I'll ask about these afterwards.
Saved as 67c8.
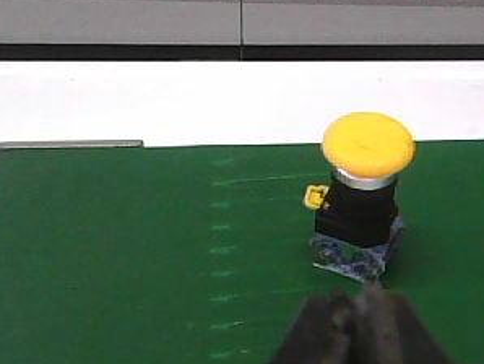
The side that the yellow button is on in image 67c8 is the right.
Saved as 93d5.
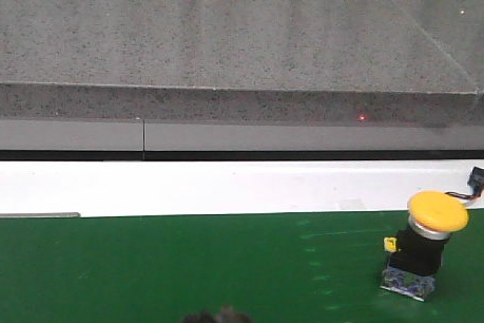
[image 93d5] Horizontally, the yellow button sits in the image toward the right.
